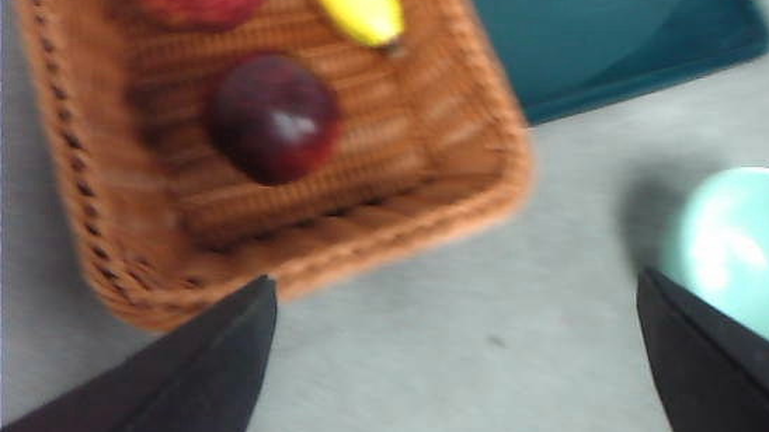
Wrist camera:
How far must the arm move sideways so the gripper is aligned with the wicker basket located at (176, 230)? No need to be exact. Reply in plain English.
Around 132 mm to the left.
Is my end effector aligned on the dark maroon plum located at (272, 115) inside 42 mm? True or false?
False.
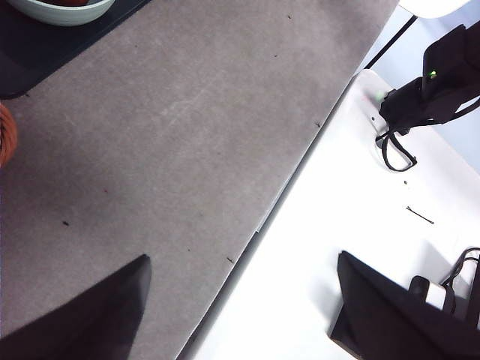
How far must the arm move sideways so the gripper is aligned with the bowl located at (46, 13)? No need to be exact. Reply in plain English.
Around 172 mm to the left.
